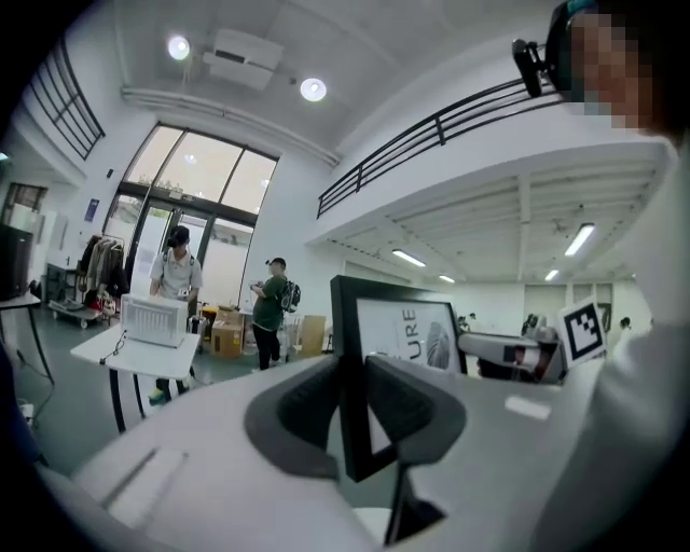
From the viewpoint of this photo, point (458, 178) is 1.16 m away.
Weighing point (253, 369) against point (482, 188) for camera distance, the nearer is point (482, 188).
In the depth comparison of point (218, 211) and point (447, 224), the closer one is point (447, 224).
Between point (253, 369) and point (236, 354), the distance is 0.49 m.
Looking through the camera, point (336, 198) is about 3.39 m away.
